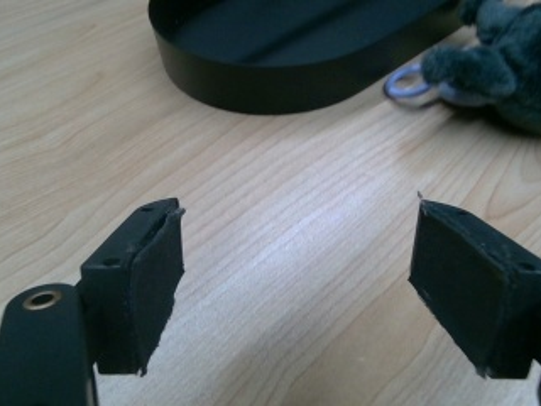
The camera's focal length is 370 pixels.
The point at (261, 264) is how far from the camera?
5.9 inches
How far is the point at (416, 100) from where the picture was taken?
8.1 inches
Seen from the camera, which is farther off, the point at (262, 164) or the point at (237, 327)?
the point at (262, 164)
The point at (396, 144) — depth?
7.3 inches
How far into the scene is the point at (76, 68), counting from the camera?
9.1 inches
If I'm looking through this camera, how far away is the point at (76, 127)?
7.8 inches
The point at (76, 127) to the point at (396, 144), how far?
6.7 inches
